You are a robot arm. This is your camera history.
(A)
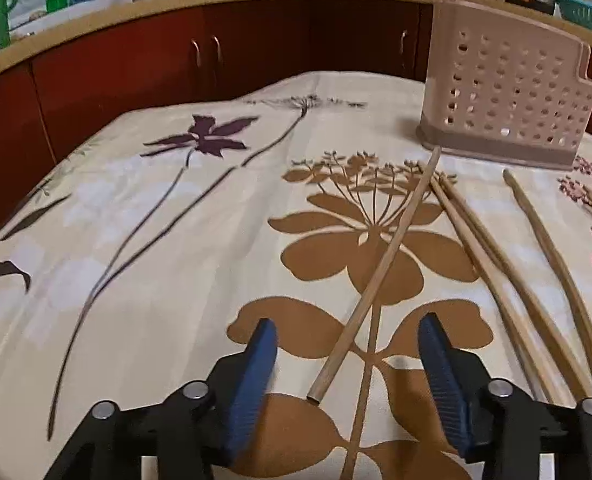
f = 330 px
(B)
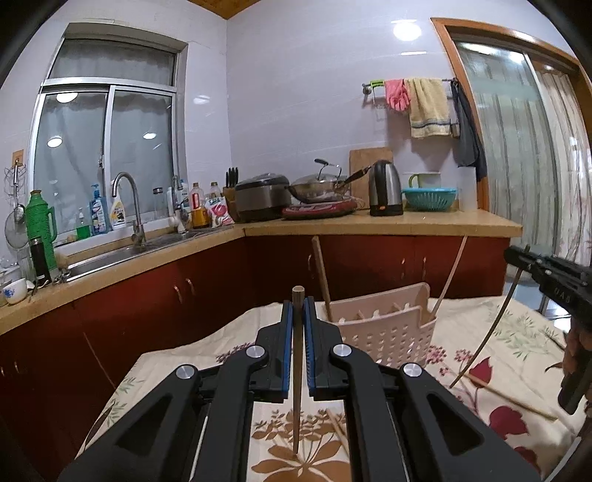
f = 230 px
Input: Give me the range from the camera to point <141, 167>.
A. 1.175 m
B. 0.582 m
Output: A. 1.175 m
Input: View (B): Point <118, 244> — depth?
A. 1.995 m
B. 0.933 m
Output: B. 0.933 m
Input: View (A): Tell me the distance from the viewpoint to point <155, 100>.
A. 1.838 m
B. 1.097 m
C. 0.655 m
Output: C. 0.655 m
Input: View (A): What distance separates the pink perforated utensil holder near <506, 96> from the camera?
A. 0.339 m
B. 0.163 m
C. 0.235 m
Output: C. 0.235 m
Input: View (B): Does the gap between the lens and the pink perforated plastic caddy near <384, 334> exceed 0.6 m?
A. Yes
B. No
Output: B. No
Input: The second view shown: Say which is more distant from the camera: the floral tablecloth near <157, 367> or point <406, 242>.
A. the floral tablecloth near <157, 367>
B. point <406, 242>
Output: B. point <406, 242>
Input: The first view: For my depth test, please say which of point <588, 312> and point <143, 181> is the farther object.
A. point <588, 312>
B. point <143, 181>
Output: B. point <143, 181>
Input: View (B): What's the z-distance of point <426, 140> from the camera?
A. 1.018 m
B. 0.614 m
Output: A. 1.018 m
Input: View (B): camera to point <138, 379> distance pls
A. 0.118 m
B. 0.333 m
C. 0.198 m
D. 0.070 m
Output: B. 0.333 m
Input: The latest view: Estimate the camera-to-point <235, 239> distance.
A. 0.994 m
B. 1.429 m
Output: A. 0.994 m
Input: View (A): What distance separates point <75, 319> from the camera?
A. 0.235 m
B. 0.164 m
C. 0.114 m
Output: B. 0.164 m
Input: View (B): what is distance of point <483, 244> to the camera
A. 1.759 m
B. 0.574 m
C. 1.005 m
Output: B. 0.574 m
